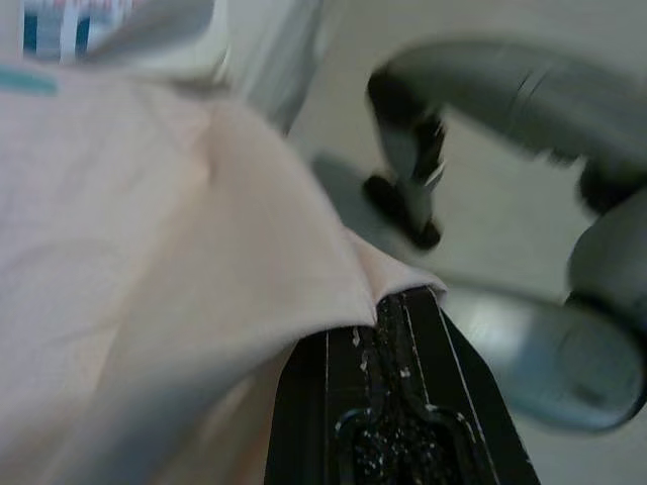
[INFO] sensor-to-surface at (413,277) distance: 7.7 cm
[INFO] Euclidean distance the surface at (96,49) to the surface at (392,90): 34.8 cm
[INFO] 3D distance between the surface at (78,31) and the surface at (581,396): 41.8 cm
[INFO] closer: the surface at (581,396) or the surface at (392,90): The surface at (581,396)
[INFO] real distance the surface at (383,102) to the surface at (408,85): 5.2 cm
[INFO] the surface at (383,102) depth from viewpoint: 54.5 cm
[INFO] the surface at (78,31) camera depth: 28.2 cm
